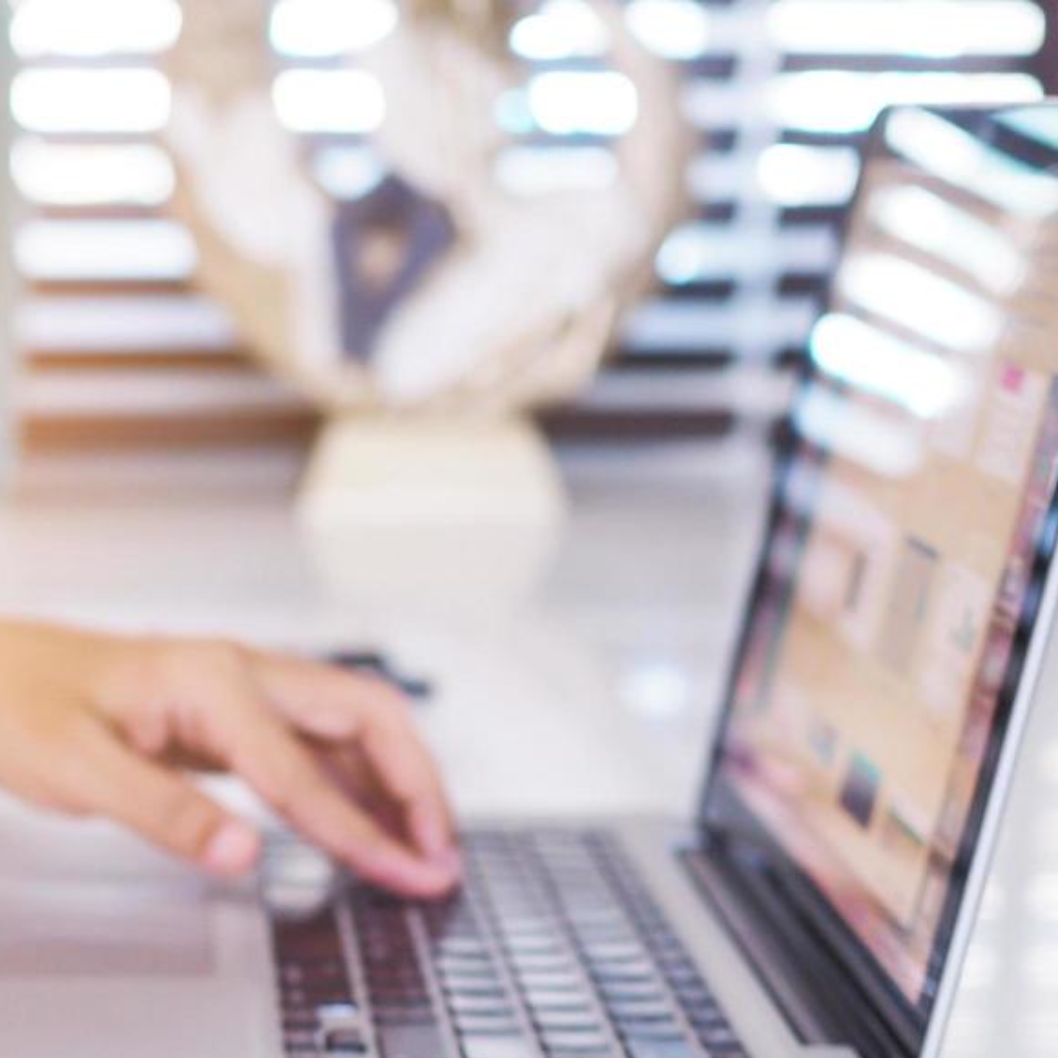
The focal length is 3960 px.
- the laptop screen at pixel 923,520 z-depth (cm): 77.4
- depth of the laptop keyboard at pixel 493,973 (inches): 30.7
